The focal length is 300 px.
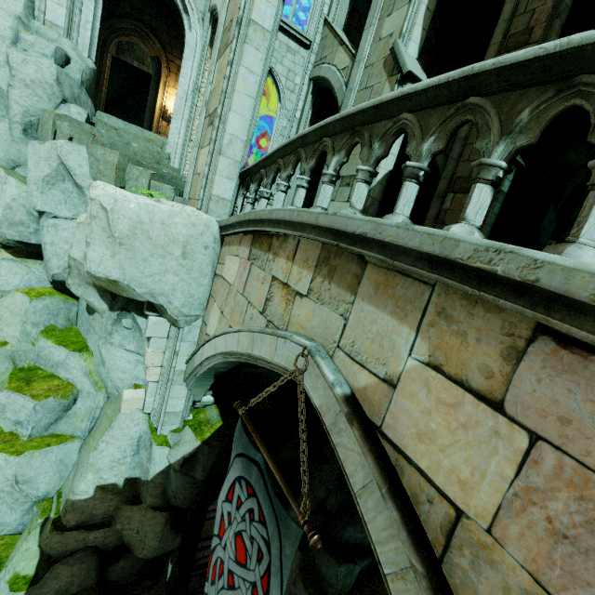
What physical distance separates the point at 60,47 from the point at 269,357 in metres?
10.7

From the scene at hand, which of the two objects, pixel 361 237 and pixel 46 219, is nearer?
pixel 361 237

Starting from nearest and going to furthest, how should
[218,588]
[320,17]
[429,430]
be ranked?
[429,430] < [218,588] < [320,17]

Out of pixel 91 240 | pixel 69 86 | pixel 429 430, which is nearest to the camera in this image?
pixel 429 430

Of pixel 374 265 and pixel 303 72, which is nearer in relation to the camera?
pixel 374 265

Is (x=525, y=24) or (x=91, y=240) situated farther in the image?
(x=525, y=24)

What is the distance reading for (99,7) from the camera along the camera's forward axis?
8.96 m

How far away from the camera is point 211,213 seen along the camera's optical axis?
21.5ft

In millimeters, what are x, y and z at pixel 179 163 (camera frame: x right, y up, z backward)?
(-4311, 4925, -10906)

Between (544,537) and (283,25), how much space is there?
1529 cm

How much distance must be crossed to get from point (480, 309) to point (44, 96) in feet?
37.5

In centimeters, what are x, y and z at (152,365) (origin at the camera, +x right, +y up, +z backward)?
(-355, -167, -726)

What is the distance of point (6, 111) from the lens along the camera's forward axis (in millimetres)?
7848

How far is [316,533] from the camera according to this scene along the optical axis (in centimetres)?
253

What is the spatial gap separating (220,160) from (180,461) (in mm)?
7069

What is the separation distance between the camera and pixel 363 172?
3.25 metres

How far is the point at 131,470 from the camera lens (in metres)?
7.72

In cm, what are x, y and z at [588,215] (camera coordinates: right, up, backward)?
(158, 45, -161)

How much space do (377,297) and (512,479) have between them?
1.45 m

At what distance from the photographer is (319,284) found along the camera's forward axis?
334 centimetres

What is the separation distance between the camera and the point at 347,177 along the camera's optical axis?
923 cm

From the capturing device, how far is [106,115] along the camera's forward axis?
1012 cm

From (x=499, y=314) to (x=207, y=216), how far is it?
575 cm
